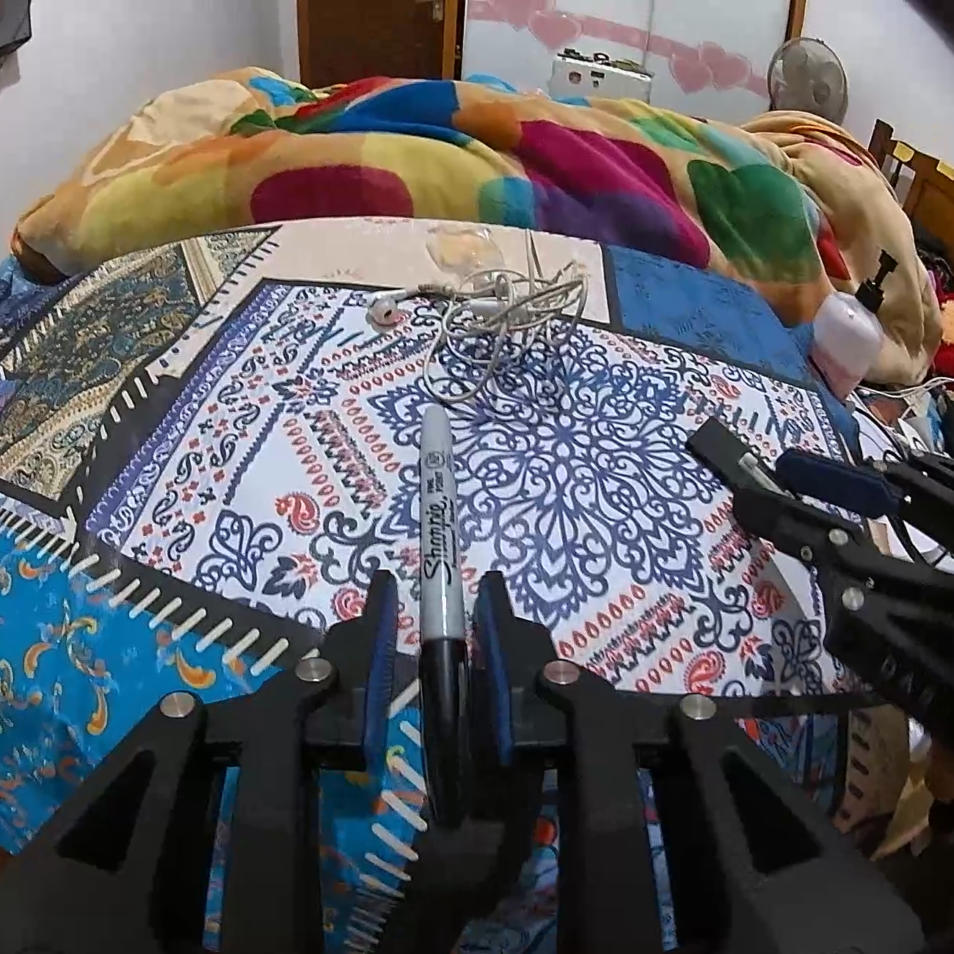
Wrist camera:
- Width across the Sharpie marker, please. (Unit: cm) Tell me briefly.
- Measured across, the Sharpie marker comes to 1.2 cm.
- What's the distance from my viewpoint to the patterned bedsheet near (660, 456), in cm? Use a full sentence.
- From the look of it, the patterned bedsheet is 15.8 cm from the camera.
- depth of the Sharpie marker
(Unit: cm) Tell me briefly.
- The Sharpie marker is at a depth of 12.7 cm.
